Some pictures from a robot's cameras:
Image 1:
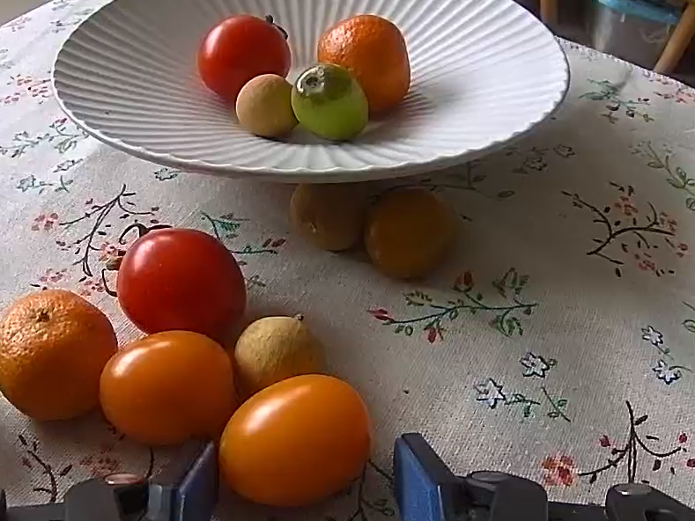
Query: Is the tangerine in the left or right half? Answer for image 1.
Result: left
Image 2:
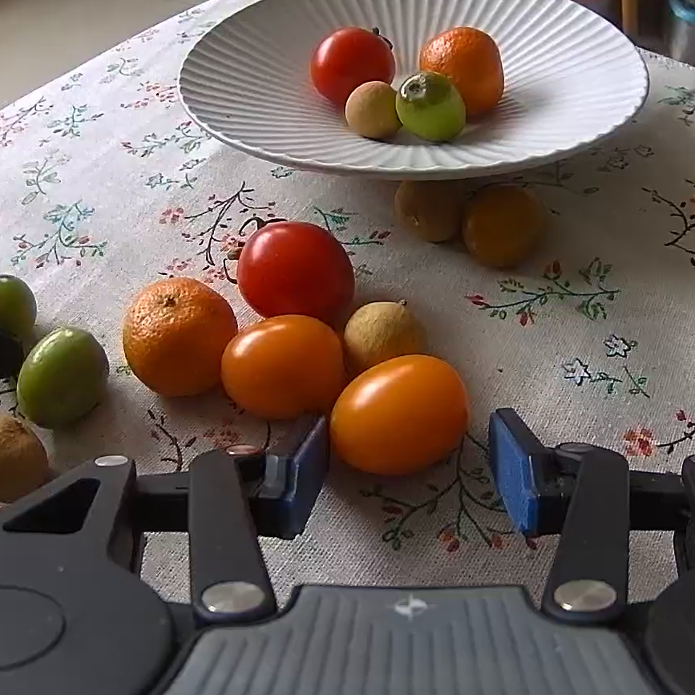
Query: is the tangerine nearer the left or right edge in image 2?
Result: left
